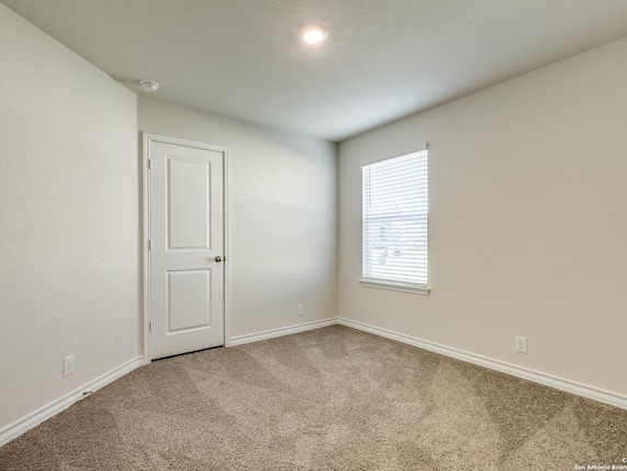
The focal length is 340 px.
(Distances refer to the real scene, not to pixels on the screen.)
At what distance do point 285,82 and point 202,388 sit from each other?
2.53 m

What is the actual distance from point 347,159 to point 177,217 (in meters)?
2.24

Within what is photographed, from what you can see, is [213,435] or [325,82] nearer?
[213,435]

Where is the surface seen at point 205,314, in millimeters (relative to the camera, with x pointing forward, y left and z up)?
(3490, 1109, -815)

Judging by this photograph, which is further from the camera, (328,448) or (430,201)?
(430,201)

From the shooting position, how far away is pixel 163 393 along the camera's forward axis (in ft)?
8.23

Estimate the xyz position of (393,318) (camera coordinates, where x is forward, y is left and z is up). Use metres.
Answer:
(3.78, -0.90, -0.92)

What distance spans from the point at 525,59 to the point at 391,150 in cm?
152

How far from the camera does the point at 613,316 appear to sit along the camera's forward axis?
88.2 inches

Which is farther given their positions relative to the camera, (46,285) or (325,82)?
(325,82)

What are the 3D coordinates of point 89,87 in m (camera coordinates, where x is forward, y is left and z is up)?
(2.56, 1.68, 1.11)

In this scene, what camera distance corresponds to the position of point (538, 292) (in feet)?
8.55

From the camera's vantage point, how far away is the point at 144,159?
10.3 feet

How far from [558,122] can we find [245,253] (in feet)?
9.98

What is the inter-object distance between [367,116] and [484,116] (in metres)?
1.14

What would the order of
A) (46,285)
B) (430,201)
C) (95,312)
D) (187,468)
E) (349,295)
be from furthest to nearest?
(349,295) → (430,201) → (95,312) → (46,285) → (187,468)

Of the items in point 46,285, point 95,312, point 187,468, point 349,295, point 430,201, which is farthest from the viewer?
point 349,295

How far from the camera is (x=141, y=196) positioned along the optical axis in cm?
312

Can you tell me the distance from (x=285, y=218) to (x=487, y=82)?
2440mm

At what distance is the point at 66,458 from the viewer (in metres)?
1.76

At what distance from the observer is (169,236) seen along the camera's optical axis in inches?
129

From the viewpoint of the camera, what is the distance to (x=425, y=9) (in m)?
1.95

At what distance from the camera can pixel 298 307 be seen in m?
4.16
